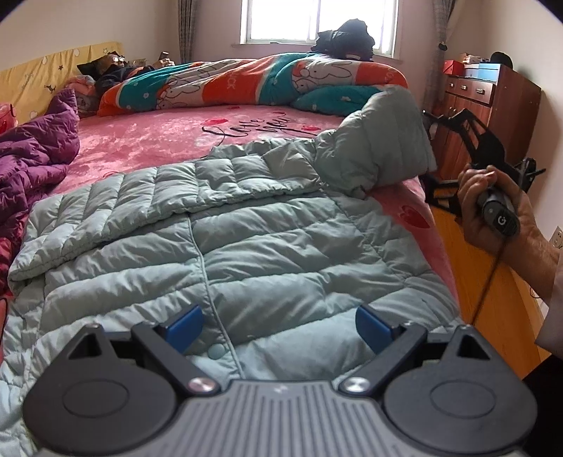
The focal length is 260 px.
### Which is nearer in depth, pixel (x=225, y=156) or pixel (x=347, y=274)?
pixel (x=347, y=274)

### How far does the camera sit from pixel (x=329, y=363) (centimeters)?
14.7

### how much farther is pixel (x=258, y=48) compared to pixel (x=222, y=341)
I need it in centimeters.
178.0

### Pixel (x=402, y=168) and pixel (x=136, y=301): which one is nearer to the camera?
pixel (x=136, y=301)

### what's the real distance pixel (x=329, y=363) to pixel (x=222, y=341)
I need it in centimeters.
6.7

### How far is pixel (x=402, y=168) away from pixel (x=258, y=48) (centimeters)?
240.8

